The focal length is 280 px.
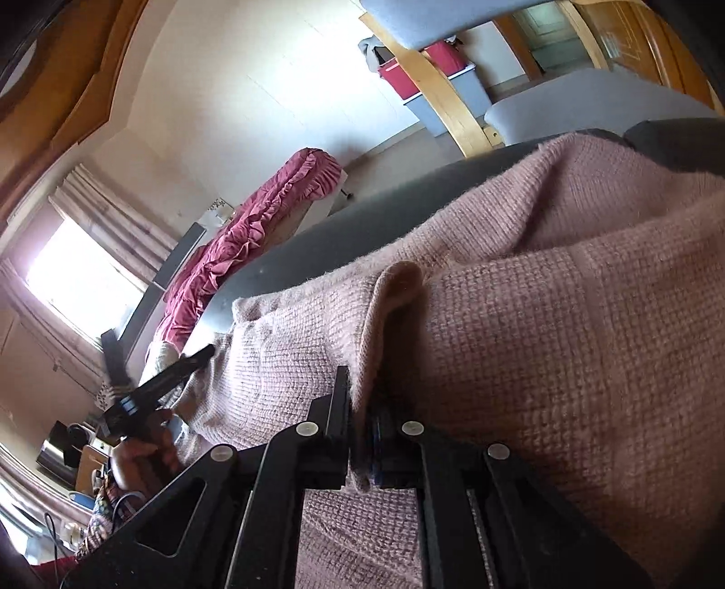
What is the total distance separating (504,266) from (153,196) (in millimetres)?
3988

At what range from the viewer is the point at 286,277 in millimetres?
341

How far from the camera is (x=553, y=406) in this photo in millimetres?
66

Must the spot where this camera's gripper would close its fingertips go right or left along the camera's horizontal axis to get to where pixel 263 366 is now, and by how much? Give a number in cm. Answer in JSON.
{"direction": "left", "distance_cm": 7.0}

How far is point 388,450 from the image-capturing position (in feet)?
0.242

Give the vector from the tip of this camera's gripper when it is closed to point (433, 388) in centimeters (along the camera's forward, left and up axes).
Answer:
(-3.1, -2.7, 0.5)

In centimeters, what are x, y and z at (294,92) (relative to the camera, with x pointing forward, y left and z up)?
(192.9, 55.6, 189.6)

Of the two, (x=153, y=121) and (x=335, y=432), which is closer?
(x=335, y=432)

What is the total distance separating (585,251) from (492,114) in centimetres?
57.6

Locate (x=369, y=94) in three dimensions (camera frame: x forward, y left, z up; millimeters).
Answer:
(1839, -103, 1735)

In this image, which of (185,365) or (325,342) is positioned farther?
(185,365)

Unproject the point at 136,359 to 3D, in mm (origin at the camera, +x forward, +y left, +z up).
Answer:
(2321, 2398, -594)

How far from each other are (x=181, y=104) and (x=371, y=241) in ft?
11.439

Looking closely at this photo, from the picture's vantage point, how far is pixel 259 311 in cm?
25.9

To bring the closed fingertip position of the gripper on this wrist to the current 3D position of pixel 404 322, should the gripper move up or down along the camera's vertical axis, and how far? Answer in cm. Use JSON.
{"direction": "up", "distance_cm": 2.9}

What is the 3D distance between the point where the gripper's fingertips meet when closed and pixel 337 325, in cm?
3.1

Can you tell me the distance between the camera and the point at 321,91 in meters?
1.893

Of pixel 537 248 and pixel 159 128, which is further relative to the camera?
pixel 159 128

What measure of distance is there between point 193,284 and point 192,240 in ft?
8.109

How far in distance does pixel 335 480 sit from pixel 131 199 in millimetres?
3958

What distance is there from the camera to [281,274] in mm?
361

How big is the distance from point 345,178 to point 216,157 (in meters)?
1.957

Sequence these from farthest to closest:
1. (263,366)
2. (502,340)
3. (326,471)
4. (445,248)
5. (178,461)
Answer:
1. (178,461)
2. (263,366)
3. (445,248)
4. (502,340)
5. (326,471)

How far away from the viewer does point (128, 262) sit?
2.425m

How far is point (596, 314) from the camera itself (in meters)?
0.066

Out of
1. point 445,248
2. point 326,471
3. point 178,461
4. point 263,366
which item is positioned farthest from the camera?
point 178,461

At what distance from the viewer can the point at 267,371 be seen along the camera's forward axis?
192mm
